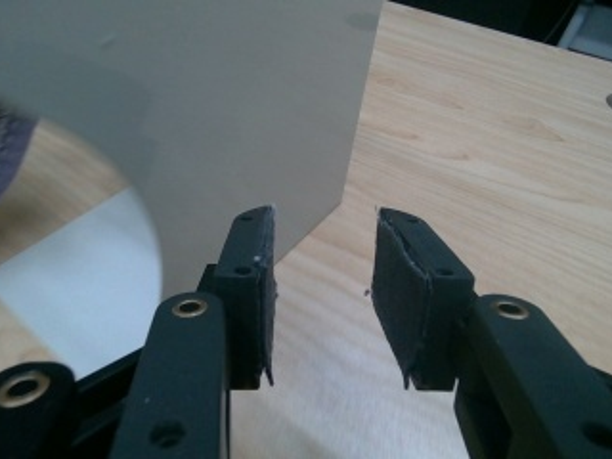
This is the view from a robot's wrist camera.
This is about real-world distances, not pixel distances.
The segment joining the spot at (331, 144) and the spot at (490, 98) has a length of 7.5 inches.
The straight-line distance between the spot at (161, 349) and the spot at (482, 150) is 9.7 inches.
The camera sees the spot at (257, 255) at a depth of 3.2 inches.
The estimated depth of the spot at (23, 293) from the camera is 6.2 inches.
